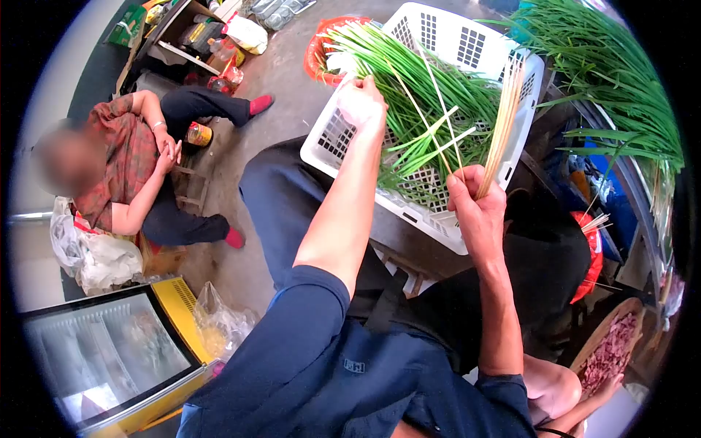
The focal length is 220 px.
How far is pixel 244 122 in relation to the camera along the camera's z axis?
899 millimetres

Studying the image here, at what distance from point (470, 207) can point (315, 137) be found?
11.69 inches

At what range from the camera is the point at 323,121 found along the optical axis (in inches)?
15.28

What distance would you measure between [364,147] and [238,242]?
0.826 metres

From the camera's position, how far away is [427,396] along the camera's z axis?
0.191 meters

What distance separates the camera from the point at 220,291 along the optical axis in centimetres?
107.7

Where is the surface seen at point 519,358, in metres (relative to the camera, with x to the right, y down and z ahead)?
(0.270, 0.213, 0.229)

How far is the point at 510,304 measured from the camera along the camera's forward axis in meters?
0.229

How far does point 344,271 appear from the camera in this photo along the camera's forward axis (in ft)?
0.868

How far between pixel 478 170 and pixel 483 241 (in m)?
0.086

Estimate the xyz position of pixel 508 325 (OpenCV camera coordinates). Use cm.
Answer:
(22.0, 14.0, 22.9)

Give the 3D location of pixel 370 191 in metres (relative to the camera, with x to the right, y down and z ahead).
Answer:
(0.031, -0.048, 0.321)

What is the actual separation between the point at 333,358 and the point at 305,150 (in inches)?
13.44

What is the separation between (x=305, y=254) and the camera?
0.265m

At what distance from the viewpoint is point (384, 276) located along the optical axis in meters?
0.429

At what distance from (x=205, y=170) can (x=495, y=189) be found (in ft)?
4.004

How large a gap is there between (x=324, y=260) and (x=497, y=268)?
211mm

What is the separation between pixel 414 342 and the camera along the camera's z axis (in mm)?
280
